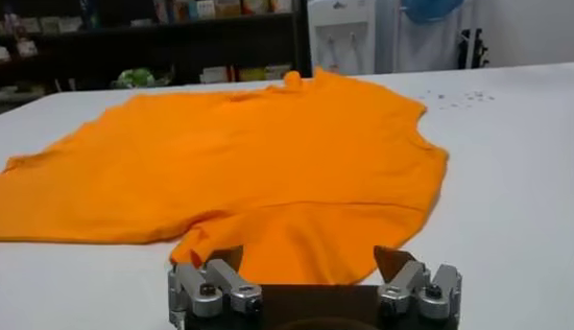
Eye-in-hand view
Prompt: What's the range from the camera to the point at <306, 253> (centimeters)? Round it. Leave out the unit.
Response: 25

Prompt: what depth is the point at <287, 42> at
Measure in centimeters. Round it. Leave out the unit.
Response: 198

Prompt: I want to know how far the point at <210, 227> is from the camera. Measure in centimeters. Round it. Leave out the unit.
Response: 29

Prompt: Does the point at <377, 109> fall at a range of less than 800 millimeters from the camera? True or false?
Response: true

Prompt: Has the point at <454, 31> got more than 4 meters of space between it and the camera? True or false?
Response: false

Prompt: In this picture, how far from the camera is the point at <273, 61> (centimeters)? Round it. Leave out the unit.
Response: 204

